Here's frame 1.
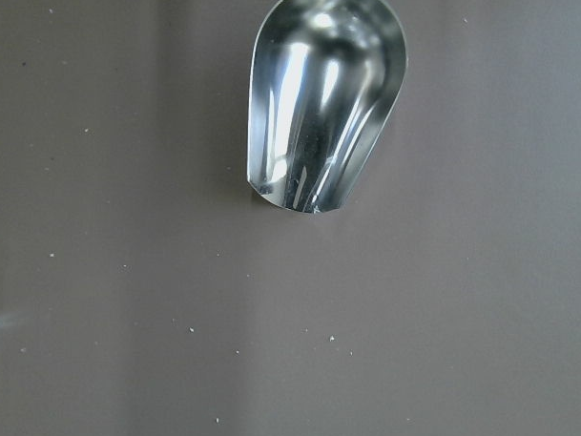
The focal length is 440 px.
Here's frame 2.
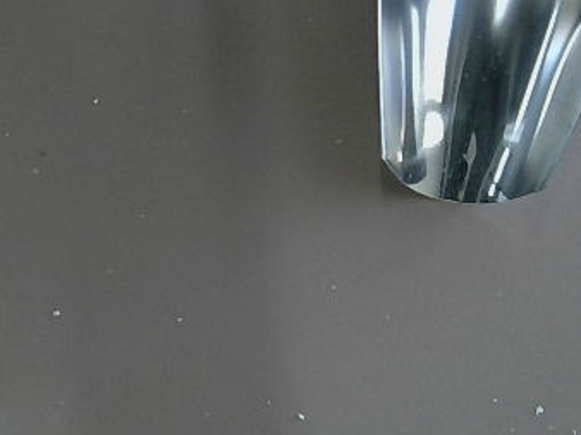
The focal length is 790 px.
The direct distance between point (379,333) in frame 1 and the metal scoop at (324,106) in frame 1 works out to 6.5 in.
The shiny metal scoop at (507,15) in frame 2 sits 12.3 in from the camera.
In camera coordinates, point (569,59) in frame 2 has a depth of 12.2 in.
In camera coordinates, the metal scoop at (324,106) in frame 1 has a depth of 11.5 in.
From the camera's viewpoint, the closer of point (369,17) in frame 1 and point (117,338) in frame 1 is point (369,17) in frame 1.
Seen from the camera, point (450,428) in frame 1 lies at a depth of 12.5 in.
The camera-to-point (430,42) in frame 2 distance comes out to 12.4 in.
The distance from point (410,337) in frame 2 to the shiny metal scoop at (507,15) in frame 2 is 5.5 in.
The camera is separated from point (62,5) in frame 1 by 12.8 in.
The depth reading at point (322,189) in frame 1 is 11.7 in.
